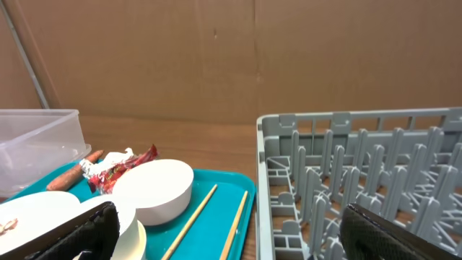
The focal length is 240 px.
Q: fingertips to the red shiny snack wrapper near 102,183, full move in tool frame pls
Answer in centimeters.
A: You'd move 21.7 centimeters to the left, 17.6 centimeters down and 24.8 centimeters forward.
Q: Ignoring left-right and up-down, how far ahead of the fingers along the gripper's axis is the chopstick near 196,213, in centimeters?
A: Around 19.4 centimeters forward.
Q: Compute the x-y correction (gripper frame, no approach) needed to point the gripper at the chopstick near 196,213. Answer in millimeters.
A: Aligning the claw with the chopstick near 196,213 in gripper coordinates takes 50 millimeters to the left and 189 millimeters down.
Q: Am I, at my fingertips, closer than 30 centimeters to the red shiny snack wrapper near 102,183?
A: No.
